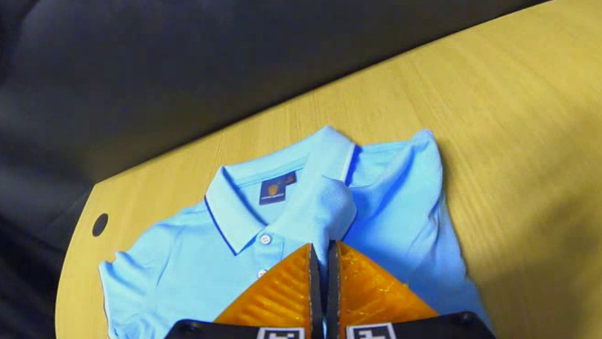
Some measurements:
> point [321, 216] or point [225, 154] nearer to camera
Point [321, 216]
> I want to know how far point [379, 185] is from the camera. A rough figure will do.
About 205 millimeters
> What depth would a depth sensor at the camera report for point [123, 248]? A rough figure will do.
About 349 millimeters
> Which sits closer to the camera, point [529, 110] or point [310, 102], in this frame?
Point [529, 110]
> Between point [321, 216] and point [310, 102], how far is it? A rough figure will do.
About 222 millimeters
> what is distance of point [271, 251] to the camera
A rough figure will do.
About 237 millimeters
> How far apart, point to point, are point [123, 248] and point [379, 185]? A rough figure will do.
About 367 millimeters
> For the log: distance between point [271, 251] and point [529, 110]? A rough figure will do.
About 265 millimeters
